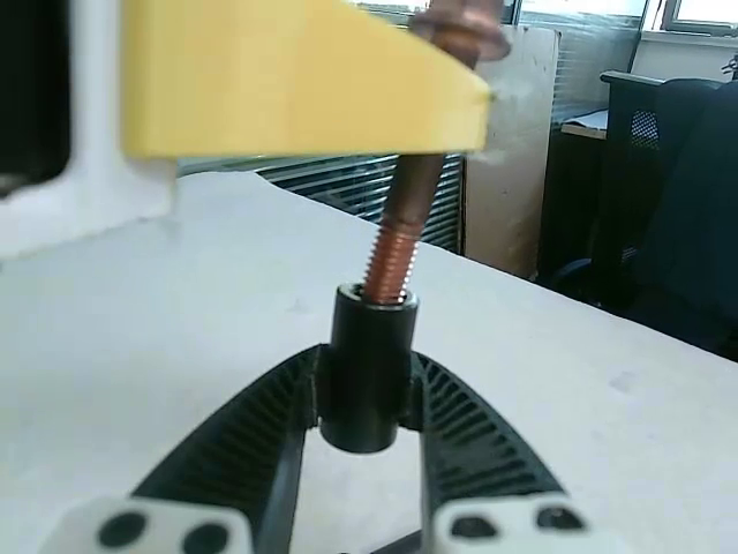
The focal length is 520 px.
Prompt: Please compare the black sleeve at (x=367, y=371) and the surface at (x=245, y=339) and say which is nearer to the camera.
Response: The black sleeve at (x=367, y=371).

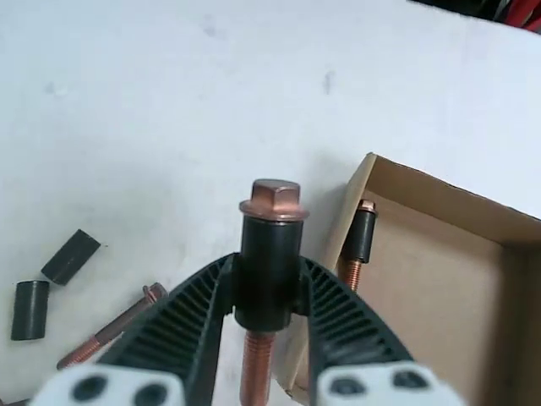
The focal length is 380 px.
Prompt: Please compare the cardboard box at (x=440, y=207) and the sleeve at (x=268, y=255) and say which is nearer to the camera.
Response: The sleeve.

